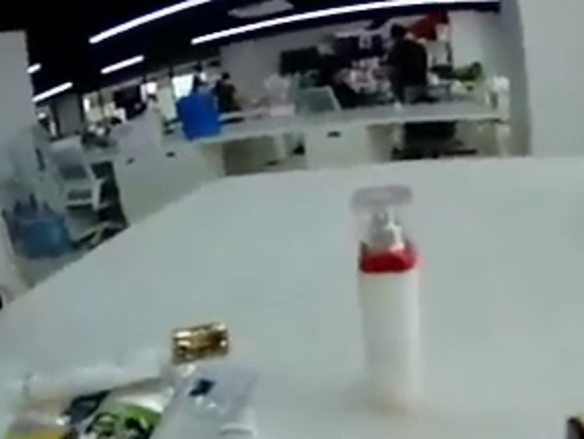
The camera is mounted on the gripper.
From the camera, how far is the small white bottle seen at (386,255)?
~27.0 cm
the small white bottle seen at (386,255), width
~4.0 cm
